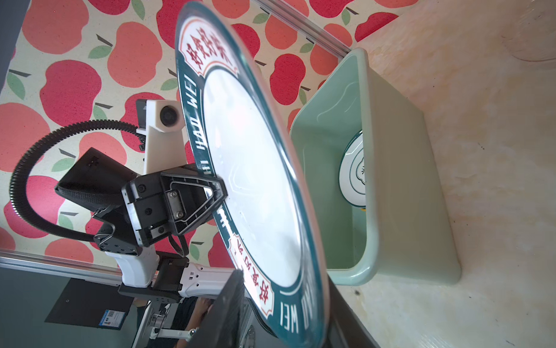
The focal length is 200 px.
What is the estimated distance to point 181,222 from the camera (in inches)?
8.51

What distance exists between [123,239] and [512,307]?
0.491m

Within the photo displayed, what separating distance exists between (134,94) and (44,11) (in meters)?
0.280

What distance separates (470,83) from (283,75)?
576 millimetres

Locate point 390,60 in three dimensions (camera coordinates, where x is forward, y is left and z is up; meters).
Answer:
(0.548, -0.313, 0.297)

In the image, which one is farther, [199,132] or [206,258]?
[206,258]

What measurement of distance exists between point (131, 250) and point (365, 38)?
86.6cm

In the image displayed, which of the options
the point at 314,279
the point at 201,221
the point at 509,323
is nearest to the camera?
the point at 314,279

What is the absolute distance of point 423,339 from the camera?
1.018 feet

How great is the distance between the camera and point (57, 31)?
21.74 inches

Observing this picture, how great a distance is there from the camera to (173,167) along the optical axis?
237mm

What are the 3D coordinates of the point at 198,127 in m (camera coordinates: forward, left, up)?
(0.187, 0.074, 0.041)

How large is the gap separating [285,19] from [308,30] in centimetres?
9.2

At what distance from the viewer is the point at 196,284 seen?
1.608ft

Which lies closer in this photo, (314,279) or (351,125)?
(314,279)

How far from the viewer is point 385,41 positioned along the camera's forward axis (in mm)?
594

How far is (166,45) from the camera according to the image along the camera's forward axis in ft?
2.093

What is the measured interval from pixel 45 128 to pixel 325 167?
817 mm

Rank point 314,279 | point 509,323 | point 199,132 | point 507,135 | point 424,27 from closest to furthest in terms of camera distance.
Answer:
point 314,279 < point 199,132 < point 509,323 < point 507,135 < point 424,27

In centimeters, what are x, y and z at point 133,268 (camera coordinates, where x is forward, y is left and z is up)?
(38.6, 27.0, -16.5)

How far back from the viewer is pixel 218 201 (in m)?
0.193

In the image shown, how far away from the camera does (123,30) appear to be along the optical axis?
0.596 metres

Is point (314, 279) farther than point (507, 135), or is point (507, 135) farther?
point (507, 135)
